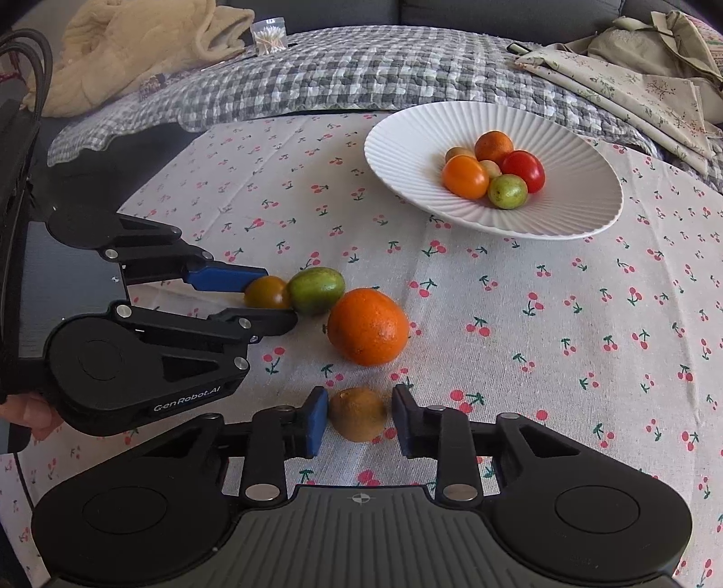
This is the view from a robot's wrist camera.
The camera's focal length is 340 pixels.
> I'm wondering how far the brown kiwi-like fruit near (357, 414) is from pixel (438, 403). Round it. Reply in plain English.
Just about 2 inches.
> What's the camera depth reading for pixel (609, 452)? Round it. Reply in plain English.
Looks like 5 inches.
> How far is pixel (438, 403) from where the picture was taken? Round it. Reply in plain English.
It's 7 inches away.
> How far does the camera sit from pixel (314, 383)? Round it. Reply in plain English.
It's 7 inches away.
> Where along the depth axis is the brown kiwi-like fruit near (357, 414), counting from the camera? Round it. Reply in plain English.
Somewhere near 5 inches.
